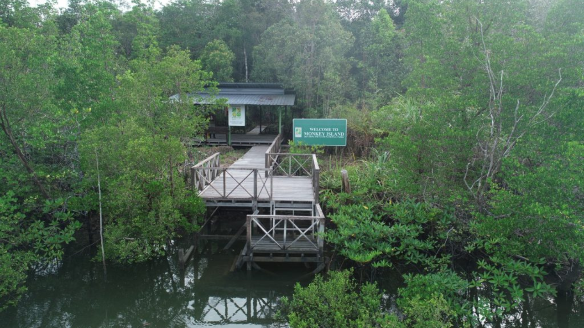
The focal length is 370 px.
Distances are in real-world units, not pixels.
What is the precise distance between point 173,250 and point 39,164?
14.9 feet

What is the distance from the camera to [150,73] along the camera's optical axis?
1281cm

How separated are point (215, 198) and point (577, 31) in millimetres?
9515

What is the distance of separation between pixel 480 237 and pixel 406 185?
1.96 metres

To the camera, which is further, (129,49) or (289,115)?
(129,49)

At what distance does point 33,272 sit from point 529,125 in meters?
12.6

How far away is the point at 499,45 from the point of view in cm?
806

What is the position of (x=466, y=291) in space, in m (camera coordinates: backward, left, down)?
(-8.65, -4.03, 2.97)

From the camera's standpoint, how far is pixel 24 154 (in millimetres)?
10461

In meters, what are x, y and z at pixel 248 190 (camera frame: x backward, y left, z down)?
(-11.65, 1.35, 0.83)

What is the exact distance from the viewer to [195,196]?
400 inches

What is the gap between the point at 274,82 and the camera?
26.8 metres

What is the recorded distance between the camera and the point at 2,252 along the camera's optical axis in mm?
7762

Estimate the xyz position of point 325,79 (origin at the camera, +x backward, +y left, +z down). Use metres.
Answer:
(-21.83, -1.93, -4.98)

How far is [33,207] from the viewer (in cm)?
1012

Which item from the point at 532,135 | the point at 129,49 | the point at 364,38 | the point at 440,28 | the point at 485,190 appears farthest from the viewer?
the point at 129,49

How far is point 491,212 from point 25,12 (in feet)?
85.5

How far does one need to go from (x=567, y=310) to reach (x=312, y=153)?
850 cm

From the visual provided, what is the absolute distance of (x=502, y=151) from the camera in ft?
25.8

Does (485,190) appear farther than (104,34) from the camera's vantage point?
No

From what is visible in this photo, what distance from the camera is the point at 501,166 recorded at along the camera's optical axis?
24.1 ft

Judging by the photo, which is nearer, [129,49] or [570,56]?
[570,56]

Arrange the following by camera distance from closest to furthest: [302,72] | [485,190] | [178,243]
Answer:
[485,190]
[178,243]
[302,72]
